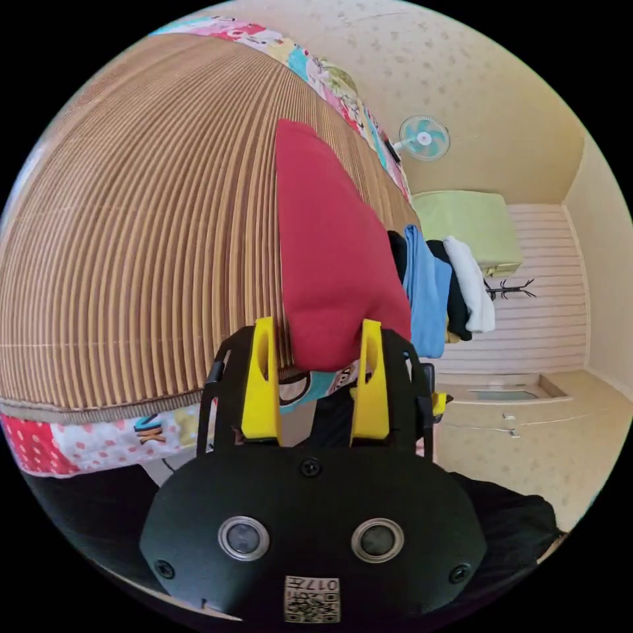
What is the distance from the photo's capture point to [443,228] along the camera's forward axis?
5.160ft

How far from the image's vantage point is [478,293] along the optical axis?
0.50 metres

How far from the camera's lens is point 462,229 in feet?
4.86

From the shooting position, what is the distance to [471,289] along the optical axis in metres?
0.51

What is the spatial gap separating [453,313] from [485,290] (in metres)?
0.17

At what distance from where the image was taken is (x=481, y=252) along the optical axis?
141.4 centimetres

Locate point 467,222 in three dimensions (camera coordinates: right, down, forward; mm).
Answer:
(1588, -1072, 1445)

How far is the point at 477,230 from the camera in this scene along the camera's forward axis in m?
1.41

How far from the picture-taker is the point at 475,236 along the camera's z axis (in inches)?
56.14

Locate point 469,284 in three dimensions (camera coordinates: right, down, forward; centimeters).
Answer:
(51.8, -13.1, 51.3)

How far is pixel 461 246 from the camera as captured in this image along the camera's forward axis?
52.3 centimetres

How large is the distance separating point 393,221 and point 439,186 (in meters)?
1.77

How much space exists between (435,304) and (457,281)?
26.1cm

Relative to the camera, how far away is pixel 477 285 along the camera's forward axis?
0.50m

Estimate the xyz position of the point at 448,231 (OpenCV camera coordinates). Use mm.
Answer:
(1346, -952, 1546)
